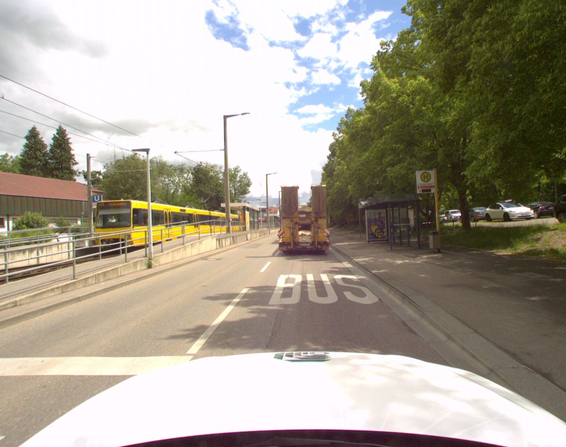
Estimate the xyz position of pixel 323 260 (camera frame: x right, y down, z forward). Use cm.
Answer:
(172, 155, 1423)

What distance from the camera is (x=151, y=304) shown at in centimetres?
691

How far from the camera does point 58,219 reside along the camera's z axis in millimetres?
27852

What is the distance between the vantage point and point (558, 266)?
8.38 meters

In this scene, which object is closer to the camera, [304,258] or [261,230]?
[304,258]

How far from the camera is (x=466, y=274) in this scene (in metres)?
8.13

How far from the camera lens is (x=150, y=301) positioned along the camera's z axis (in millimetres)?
7139

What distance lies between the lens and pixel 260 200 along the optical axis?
150 ft

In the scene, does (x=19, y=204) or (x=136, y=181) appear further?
(x=136, y=181)

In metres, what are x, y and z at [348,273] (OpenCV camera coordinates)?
(2.10, 1.55, 10.67)

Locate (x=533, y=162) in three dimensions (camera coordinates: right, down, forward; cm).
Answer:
(589, -140, 774)

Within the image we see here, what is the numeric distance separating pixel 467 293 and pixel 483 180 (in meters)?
2.64

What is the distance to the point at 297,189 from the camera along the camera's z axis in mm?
16563

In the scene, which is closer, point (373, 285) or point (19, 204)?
point (373, 285)

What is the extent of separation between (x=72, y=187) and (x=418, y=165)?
40245 millimetres

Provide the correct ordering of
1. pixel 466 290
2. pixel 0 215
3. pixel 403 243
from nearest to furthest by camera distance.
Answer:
pixel 466 290 < pixel 403 243 < pixel 0 215

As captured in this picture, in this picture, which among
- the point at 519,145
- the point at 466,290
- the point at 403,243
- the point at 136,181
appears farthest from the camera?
the point at 136,181

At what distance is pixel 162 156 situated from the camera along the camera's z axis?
62.3 metres

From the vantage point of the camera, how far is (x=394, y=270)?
9342mm

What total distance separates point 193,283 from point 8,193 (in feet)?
93.8

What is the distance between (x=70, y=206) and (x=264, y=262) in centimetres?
2750

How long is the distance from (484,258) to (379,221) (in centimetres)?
1132

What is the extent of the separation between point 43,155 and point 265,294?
186ft
